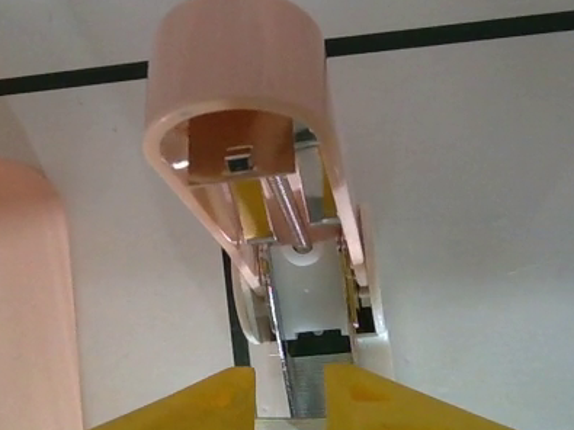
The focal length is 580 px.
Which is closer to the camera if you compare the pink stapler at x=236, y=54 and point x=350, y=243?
The pink stapler at x=236, y=54
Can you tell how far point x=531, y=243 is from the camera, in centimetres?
12.4 centimetres
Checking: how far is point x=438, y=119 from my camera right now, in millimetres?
122 millimetres
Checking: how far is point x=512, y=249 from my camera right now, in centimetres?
12.4 centimetres
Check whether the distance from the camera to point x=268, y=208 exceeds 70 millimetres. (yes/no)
Yes
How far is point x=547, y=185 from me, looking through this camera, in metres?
0.121 metres
